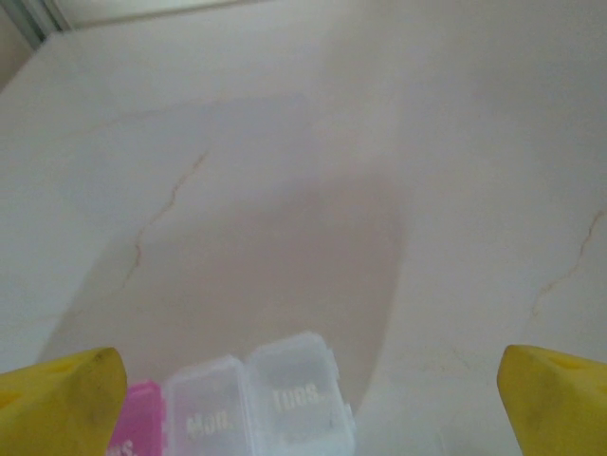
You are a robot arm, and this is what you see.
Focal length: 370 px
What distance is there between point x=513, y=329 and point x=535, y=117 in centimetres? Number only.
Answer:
13.2
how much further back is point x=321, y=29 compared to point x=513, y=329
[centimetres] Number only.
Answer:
16.9
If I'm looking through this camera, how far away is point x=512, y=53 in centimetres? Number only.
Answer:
24.9
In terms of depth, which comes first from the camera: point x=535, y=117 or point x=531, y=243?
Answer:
point x=531, y=243
